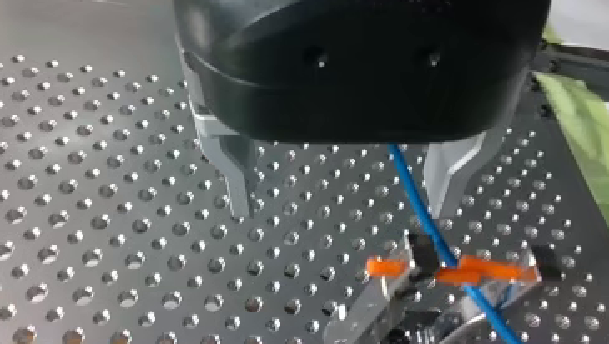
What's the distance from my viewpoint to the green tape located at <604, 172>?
38 centimeters

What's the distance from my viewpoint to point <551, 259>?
10 centimeters

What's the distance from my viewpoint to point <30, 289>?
23 centimeters

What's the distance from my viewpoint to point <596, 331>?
29 centimeters

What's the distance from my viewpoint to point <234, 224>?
28 centimeters

